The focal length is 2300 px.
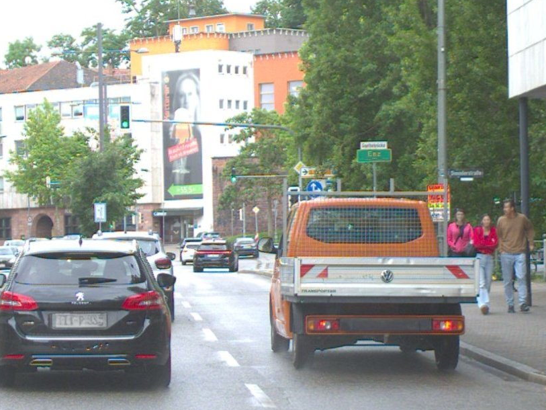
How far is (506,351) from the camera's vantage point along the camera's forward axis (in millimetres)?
28280

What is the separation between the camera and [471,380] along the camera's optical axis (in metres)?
24.7

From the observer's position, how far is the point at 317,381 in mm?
24321

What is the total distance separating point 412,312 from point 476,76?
3021 centimetres

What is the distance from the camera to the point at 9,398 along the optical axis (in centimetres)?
2155

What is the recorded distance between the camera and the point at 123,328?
21.3 metres

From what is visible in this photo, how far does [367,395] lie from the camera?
72.9ft

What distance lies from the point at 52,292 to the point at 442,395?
397cm

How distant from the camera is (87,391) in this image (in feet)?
74.3

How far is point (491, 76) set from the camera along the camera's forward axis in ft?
184

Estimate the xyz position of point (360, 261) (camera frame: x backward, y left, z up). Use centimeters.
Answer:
(-2646, -100, -65)

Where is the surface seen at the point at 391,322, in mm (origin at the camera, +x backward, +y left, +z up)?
(-25852, -1324, -1305)

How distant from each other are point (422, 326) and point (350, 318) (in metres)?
0.94

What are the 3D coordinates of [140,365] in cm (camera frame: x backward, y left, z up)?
(-2129, 123, -148)

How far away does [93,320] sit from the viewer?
21.3m
